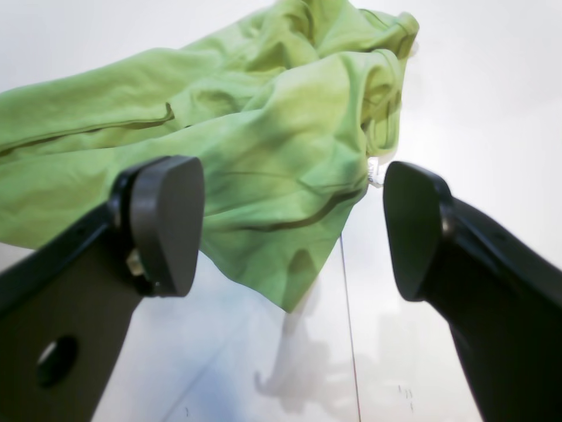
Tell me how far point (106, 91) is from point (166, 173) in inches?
11.25

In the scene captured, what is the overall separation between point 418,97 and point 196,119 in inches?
6.90

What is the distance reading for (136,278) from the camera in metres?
0.084

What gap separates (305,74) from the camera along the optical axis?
0.695 ft

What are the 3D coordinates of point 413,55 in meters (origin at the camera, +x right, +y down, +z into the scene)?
(0.099, -0.116, 0.236)

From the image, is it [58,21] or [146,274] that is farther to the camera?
[58,21]

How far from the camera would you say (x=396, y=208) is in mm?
98

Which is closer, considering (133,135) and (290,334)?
(290,334)

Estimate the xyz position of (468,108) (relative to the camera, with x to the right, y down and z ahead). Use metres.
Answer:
(0.132, -0.073, 0.222)

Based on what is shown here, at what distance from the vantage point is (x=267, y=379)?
246 millimetres

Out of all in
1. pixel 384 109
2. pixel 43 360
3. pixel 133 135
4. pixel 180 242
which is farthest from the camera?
pixel 133 135

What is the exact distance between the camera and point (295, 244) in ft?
0.803

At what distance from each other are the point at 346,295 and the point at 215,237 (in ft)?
0.358

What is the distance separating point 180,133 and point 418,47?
18.9cm

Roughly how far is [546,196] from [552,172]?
1.6cm

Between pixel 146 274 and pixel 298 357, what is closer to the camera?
pixel 146 274

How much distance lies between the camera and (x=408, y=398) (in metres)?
0.215

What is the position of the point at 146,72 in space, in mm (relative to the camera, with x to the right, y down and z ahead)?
(-122, -125, 293)

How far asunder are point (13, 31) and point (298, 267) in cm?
42.7

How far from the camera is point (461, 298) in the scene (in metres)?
0.071

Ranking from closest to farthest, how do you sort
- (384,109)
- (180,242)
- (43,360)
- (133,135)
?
1. (43,360)
2. (180,242)
3. (384,109)
4. (133,135)

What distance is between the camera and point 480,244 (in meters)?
0.066

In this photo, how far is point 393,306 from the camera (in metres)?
0.224
